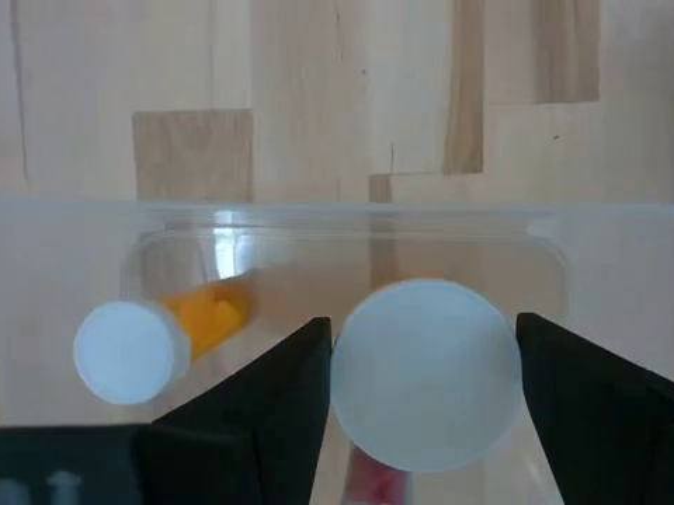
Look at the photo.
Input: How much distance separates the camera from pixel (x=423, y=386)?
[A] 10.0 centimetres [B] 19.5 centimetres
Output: [A] 10.0 centimetres
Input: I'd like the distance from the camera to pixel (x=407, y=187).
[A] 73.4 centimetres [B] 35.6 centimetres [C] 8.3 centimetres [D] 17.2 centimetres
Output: [D] 17.2 centimetres
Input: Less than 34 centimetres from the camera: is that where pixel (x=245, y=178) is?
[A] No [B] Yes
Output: [B] Yes
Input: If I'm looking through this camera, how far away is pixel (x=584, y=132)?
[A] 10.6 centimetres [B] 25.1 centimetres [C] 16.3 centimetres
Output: [C] 16.3 centimetres
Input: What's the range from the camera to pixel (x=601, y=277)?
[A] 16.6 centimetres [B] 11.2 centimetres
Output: [A] 16.6 centimetres
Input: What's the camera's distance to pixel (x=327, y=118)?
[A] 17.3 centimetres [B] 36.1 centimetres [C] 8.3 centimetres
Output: [A] 17.3 centimetres
